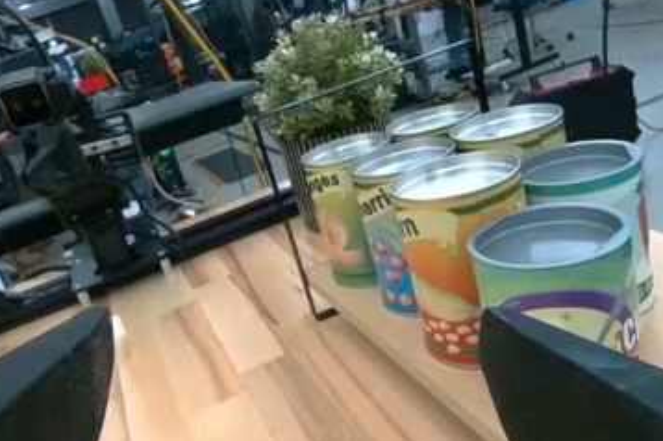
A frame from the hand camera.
Where is the tin near (589, 173) left-right relative to the gripper fingers, and how far (inches)? No need to be exact. Number only. Use signs: + is left.

-7

Where is the shelved can near (552, 252) left-right relative to the gripper fingers, and how far (inches)? No need to be exact. Number only. Count left as positive.

-5

Does the TCP fall short of the shelved can near (552, 252) after 2.6 in along its heading? True or false?

true

